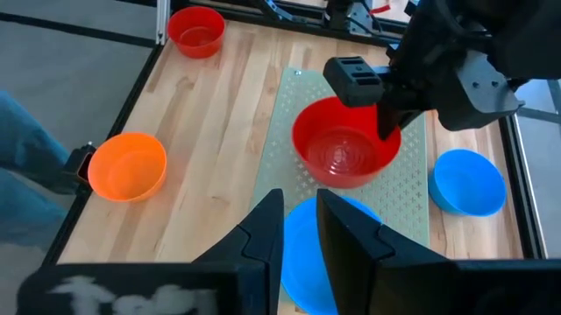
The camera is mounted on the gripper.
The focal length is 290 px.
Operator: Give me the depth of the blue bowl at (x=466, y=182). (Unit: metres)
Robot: I'd say 0.515 metres.
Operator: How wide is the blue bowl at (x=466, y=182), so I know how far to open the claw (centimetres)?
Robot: 12.4 centimetres wide.
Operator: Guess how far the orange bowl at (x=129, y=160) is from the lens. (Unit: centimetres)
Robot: 49.4 centimetres from the camera.
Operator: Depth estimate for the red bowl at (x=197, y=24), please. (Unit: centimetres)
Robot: Its depth is about 62.5 centimetres.
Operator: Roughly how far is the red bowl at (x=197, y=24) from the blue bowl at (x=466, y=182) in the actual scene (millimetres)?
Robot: About 629 millimetres apart.
